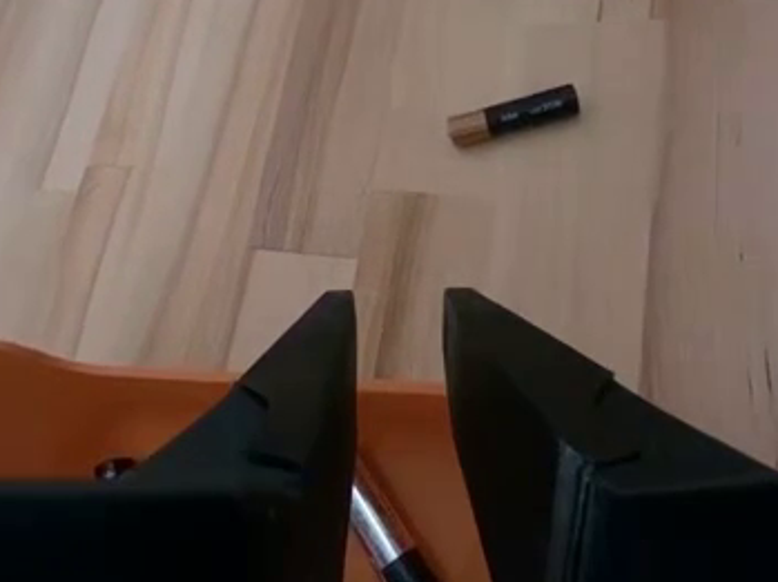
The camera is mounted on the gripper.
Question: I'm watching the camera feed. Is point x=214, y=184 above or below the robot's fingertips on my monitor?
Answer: Point x=214, y=184 appears above the robot's fingertips in the picture.

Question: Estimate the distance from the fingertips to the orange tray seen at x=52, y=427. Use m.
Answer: The fingertips are 0.164 m from the orange tray seen at x=52, y=427.

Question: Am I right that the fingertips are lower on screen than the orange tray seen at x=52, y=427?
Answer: No.

